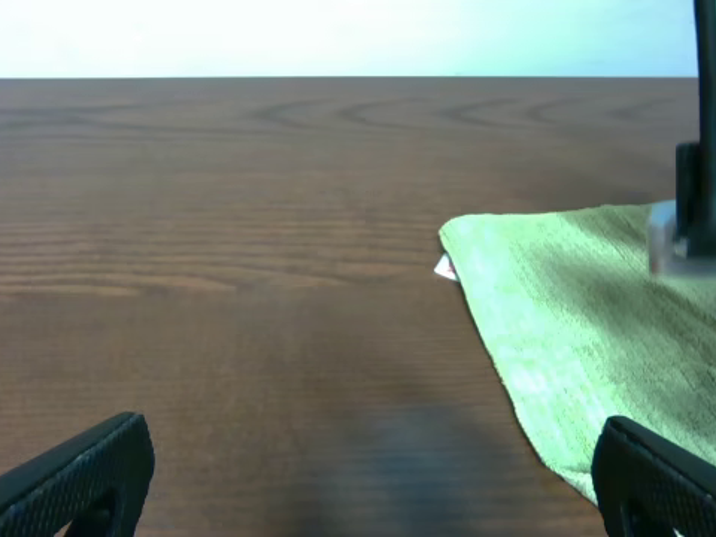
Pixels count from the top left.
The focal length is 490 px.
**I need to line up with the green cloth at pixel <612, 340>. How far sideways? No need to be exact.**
15 centimeters right

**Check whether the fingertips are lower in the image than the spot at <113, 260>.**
yes

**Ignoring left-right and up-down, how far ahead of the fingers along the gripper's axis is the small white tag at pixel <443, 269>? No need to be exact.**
~24 centimeters

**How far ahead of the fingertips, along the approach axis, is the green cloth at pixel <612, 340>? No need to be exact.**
~18 centimeters

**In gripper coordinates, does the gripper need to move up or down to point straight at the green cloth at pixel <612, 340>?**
down

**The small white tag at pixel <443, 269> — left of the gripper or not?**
no

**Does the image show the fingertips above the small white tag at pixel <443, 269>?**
no

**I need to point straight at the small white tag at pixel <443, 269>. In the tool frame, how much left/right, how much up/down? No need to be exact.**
5 centimeters right and 8 centimeters down

